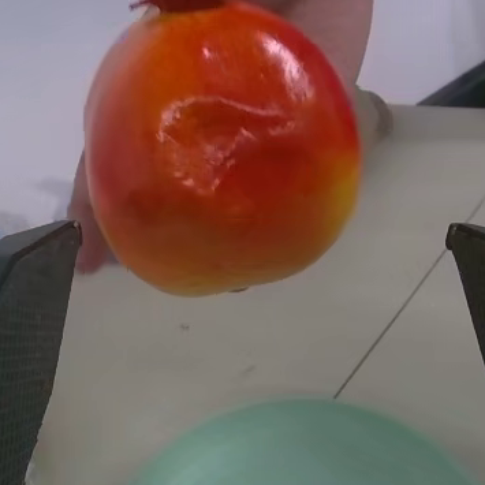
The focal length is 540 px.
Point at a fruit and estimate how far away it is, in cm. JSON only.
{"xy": [223, 148], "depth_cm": 9.6}
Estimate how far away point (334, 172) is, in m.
0.104
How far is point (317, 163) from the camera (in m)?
0.101
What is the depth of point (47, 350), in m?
0.084
